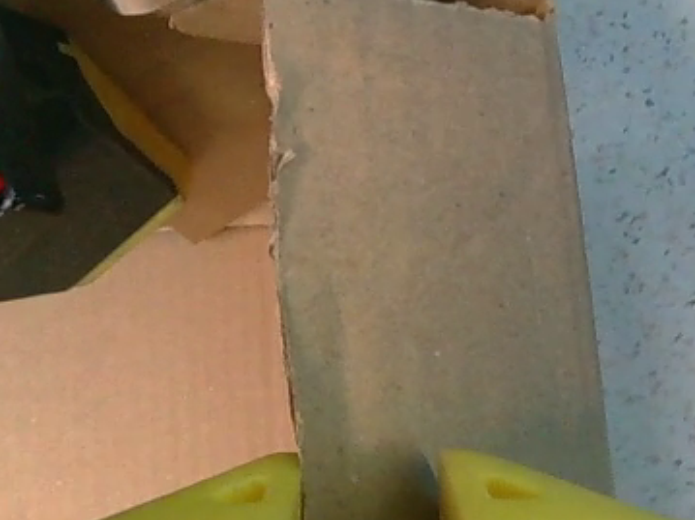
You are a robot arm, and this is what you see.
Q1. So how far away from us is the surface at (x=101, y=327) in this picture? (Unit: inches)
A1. 10.3 in.

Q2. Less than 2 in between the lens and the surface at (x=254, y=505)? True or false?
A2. False.

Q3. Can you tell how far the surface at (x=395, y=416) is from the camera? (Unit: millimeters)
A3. 94 mm.

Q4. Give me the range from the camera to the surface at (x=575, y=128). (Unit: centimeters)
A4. 28.2 cm.

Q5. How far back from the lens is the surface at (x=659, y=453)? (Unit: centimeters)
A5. 27.2 cm.

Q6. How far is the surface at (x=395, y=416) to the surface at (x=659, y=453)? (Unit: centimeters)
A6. 21.4 cm.

